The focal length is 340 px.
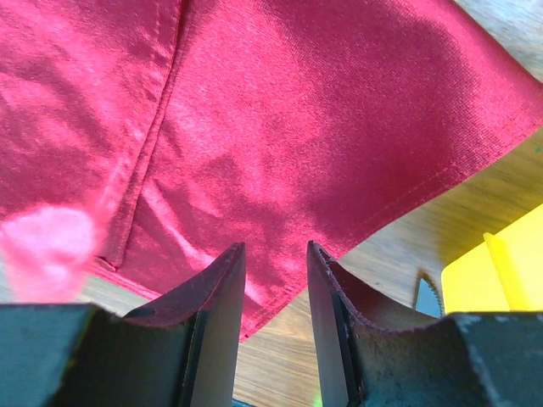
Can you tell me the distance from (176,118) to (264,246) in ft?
0.257

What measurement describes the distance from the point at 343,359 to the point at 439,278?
0.121 metres

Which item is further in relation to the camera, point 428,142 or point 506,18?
point 428,142

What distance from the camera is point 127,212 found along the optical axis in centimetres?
18.3

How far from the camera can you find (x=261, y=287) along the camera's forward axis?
20.1cm

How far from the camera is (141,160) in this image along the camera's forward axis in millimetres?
157

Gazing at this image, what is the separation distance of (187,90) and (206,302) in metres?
0.086

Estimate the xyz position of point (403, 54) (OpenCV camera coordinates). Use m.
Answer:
(0.040, -0.049, 0.106)

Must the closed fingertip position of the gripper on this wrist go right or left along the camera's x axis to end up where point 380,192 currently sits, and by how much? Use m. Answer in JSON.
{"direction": "right", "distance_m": 0.045}

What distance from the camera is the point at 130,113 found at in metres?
0.141

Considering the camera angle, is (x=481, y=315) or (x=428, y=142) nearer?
(x=481, y=315)

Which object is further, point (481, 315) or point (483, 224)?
point (483, 224)

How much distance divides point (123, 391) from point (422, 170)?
0.123 metres

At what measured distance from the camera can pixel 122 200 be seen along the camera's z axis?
6.98 inches

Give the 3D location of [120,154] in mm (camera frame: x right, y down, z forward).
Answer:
(-74, -26, 157)

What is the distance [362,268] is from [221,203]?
3.17 inches

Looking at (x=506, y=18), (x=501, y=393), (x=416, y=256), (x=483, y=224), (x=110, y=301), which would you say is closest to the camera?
(x=501, y=393)

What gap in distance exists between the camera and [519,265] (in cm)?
11.7

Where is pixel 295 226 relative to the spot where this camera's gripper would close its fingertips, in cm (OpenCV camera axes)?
(1.0, -0.9, 1.5)

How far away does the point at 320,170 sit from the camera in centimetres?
14.0

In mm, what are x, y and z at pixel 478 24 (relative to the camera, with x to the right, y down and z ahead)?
(59, -54, 96)

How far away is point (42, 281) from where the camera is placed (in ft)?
0.842

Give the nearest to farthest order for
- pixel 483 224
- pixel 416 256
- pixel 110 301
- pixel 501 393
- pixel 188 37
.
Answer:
1. pixel 501 393
2. pixel 188 37
3. pixel 483 224
4. pixel 416 256
5. pixel 110 301

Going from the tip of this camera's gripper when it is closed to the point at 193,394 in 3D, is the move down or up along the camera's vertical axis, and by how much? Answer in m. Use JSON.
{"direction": "down", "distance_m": 0.020}

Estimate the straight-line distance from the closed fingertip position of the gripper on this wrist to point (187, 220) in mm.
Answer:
56

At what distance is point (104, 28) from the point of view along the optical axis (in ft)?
0.392

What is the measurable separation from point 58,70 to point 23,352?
0.141 metres
